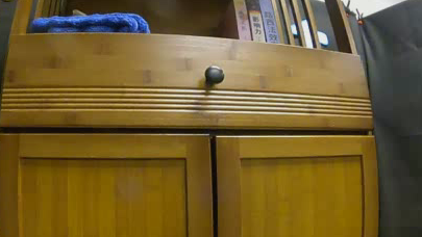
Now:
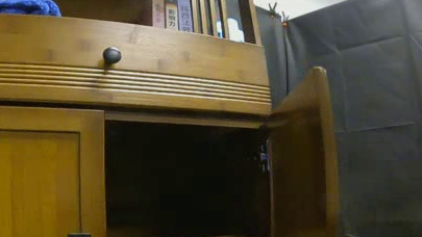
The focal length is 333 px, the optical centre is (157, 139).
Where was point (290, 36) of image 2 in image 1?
[367, 35]
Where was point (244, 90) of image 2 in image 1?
[346, 105]
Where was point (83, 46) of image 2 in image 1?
[181, 65]
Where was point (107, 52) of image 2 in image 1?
[209, 71]
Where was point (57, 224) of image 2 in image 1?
out of view
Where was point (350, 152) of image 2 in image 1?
out of view
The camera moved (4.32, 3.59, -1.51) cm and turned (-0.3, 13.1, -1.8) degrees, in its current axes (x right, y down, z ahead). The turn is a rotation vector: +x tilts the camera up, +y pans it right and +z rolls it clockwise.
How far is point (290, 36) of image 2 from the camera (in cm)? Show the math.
In image 1: (367, 35)
Lens distortion: too large to triangulate
Estimated depth ~ 146.1 cm
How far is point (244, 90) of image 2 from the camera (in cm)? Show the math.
In image 1: (346, 105)
Lens distortion: too large to triangulate
Estimated depth ~ 53.6 cm
